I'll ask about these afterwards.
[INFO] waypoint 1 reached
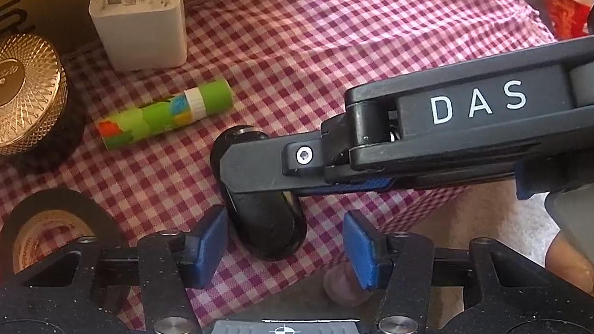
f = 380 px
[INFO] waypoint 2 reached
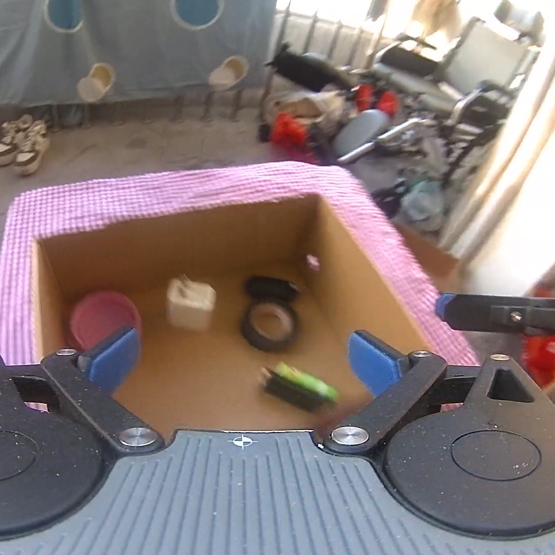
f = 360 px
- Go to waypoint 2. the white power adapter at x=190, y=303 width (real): 2 inches
